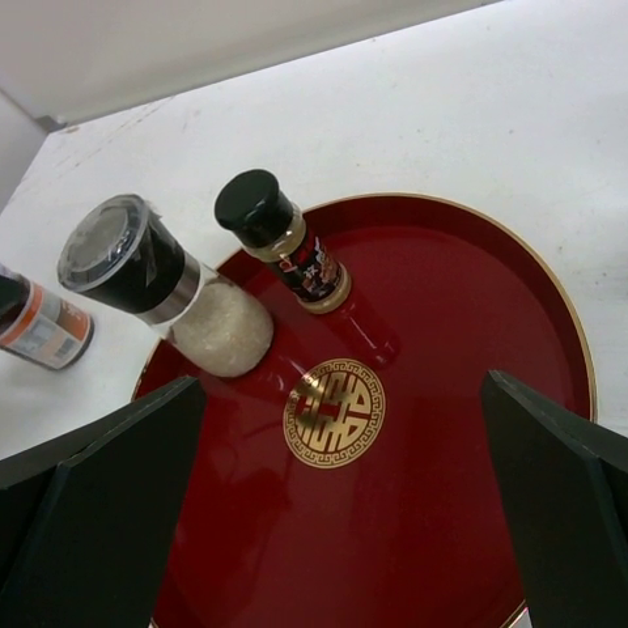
Would you say the red tray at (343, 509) is less than 7 centimetres from the gripper's fingertips? Reply YES or NO.

NO

